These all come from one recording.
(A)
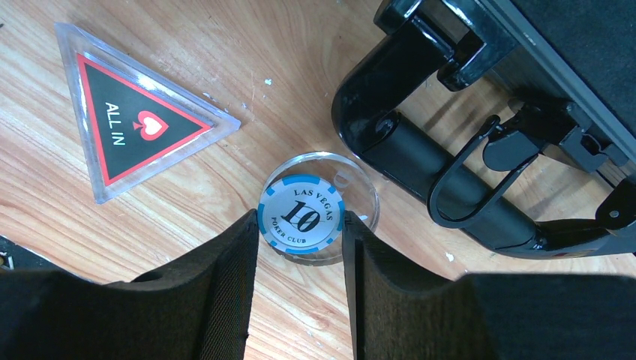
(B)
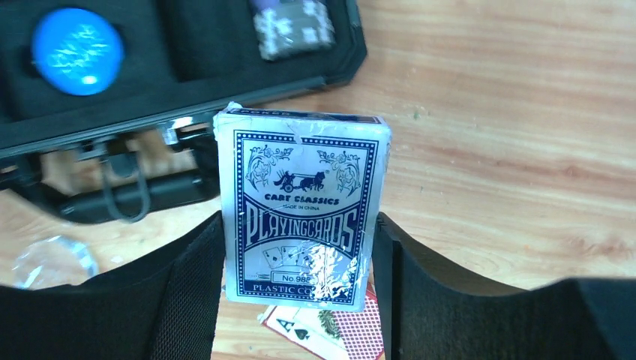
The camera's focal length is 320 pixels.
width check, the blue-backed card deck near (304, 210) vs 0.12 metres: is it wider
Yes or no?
no
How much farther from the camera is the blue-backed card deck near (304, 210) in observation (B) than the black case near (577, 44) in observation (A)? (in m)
0.044 metres
